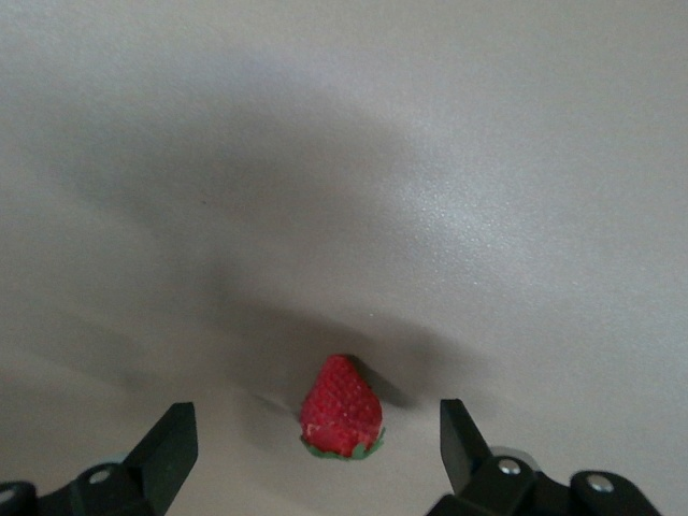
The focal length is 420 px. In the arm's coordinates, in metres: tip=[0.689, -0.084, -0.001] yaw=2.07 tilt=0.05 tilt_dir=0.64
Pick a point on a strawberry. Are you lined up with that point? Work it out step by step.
Strawberry: pixel (340, 409)
Where the gripper would land: (319, 411)
Gap right in the image ≈ 0.008 m
Gap up in the image ≈ 0.009 m
Image right, in the arm's axes = (cos(yaw), sin(yaw)) = (cos(2.07), sin(2.07)) = (-0.479, 0.878)
Image up, in the arm's axes = (-sin(yaw), cos(yaw)) = (-0.878, -0.479)
Move = gap right × image right + gap up × image up = 0.008 × (-0.479, 0.878) + 0.009 × (-0.878, -0.479) = (-0.012, 0.003) m
Target = tip + move = (0.689, -0.084) + (-0.012, 0.003) = (0.677, -0.081) m
Length of the move = √((-0.012)² + 0.003²) = 0.012 m
Lined up (within 0.02 m)? 0.012 < 0.02, so yes
